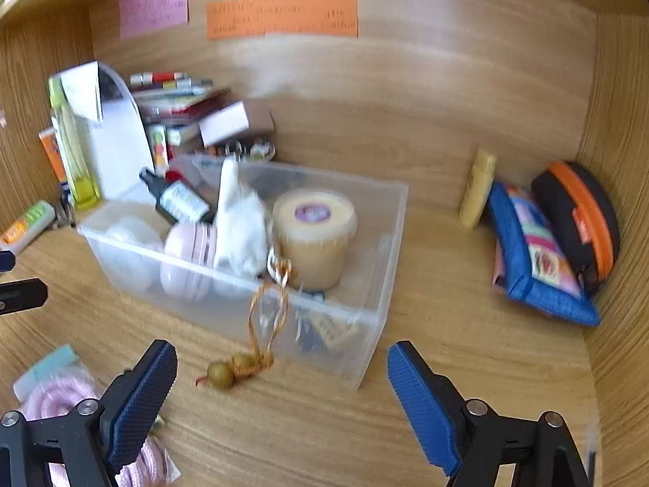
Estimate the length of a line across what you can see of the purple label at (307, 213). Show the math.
True span ≈ 2.9 cm
Edges: (294, 213), (330, 213)
Apparent span = 330 - 294 = 36 px
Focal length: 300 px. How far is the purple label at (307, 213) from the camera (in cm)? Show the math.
Distance from the camera = focal length · true span / apparent span = 300 · 2.9 / 36 = 24.2 cm
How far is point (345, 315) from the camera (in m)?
0.151
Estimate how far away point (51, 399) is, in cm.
15.3
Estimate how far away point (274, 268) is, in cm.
20.9
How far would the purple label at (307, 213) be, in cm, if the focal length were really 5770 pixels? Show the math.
Distance from the camera = focal length · true span / apparent span = 5770 · 2.9 / 36 = 464.8 cm
